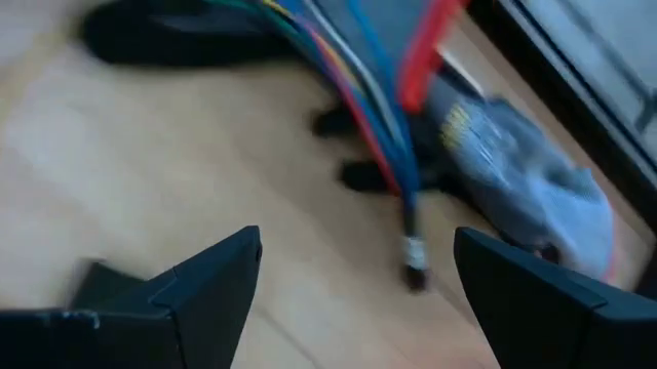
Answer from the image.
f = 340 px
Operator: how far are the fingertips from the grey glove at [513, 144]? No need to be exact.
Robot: 12 cm
